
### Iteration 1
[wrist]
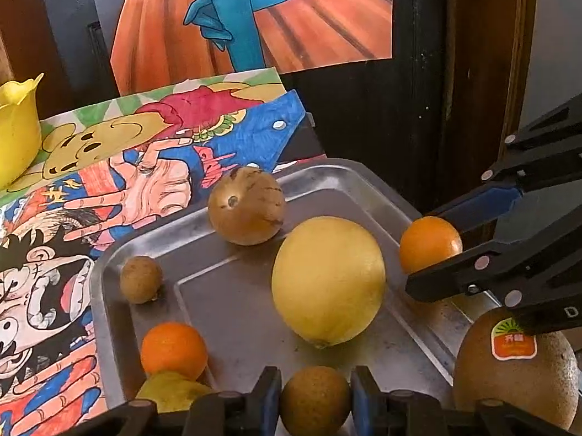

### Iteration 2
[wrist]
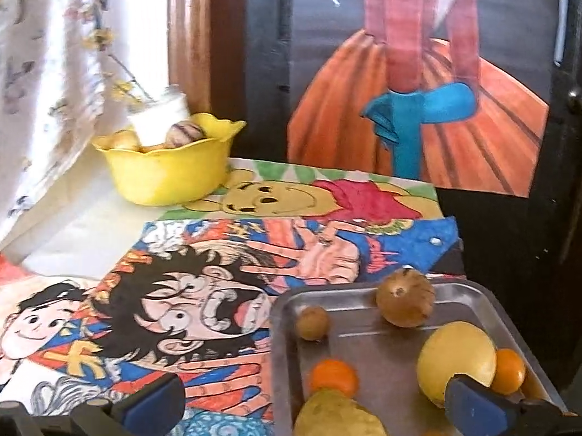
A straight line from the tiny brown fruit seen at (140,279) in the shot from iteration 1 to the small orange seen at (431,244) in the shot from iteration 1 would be 16.2 centimetres long.
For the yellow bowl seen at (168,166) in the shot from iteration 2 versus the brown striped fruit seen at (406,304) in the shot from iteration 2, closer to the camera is the brown striped fruit.
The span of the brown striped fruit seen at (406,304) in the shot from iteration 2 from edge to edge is 4.9 centimetres.
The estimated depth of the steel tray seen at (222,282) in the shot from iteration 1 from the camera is 24.1 centimetres.
